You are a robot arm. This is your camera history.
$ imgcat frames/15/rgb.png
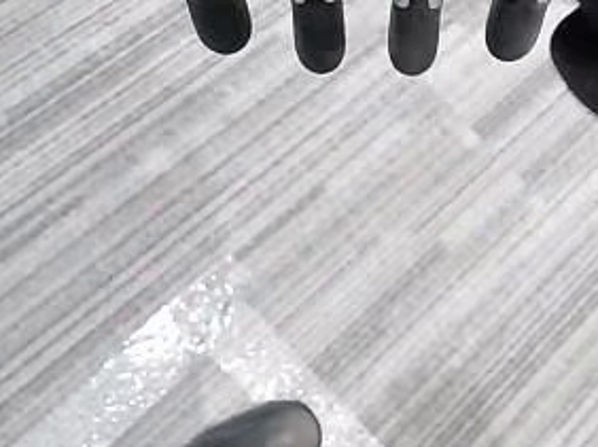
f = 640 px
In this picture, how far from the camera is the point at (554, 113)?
24.6 in.
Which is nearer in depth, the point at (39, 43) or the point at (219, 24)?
The point at (219, 24).
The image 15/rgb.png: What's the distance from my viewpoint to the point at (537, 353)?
22.5 in.
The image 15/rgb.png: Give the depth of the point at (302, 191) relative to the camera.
23.3 in.
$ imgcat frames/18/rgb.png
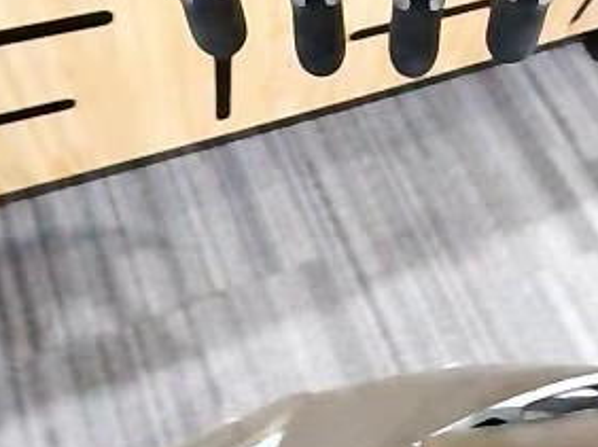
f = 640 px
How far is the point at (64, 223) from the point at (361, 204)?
13.1 in.
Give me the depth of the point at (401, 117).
33.4 in.
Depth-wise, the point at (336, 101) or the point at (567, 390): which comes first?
The point at (567, 390).
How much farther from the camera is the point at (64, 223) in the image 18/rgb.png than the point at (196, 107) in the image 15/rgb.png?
4.8 in.
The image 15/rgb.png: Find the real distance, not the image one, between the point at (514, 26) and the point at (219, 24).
3.2 in.
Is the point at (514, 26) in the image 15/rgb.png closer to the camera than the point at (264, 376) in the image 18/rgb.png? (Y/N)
Y.
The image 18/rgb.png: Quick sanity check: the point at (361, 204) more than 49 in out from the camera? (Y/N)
N.
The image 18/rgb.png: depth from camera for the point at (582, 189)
32.7 in.
